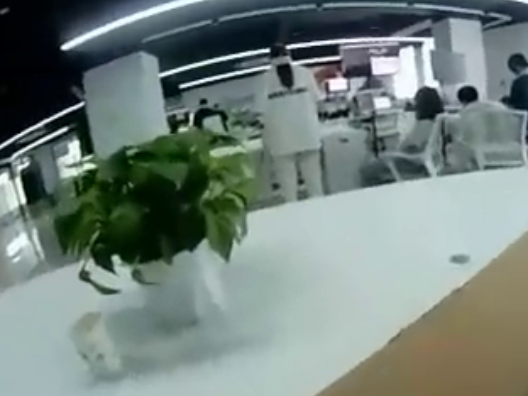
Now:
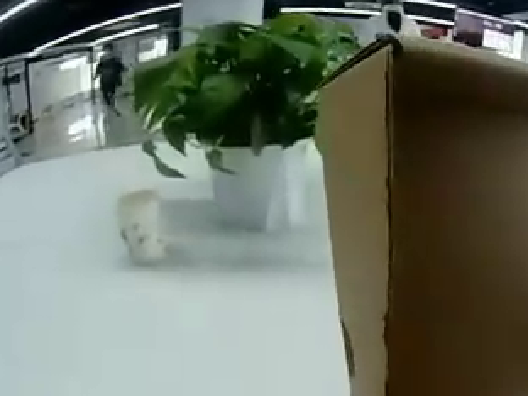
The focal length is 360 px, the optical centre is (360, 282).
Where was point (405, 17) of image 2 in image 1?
[295, 65]
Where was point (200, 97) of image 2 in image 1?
[112, 226]
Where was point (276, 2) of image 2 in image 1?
[172, 81]
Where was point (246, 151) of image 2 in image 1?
[161, 262]
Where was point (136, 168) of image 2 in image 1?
[78, 291]
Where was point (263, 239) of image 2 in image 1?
[198, 331]
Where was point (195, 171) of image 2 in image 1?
[127, 285]
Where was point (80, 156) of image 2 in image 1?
[25, 284]
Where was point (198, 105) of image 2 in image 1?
[113, 233]
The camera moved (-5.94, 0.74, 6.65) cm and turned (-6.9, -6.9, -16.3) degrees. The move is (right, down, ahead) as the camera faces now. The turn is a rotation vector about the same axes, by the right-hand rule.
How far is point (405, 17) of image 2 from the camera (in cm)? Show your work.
Match in image 1: (295, 65)
Lens distortion: too large to triangulate
Depth by eye ≈ 214.7 cm
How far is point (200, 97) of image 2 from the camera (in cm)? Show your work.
Match in image 1: (112, 226)
Lens distortion: too large to triangulate
Depth by eye ≈ 33.3 cm
